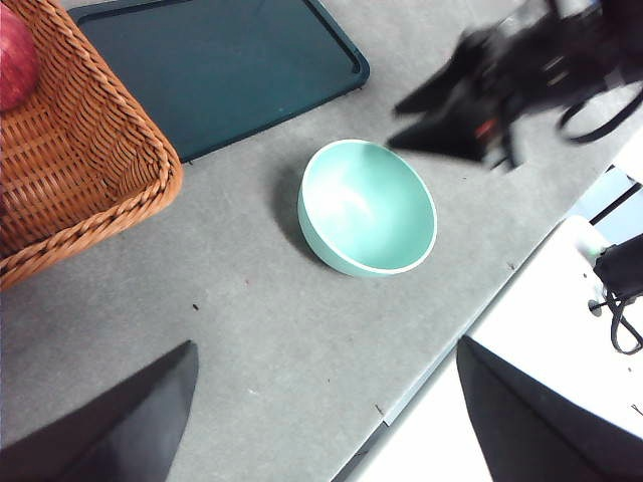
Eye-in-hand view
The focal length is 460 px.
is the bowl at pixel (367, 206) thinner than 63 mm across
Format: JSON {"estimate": false}
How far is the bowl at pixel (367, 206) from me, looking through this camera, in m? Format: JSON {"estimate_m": 0.427}
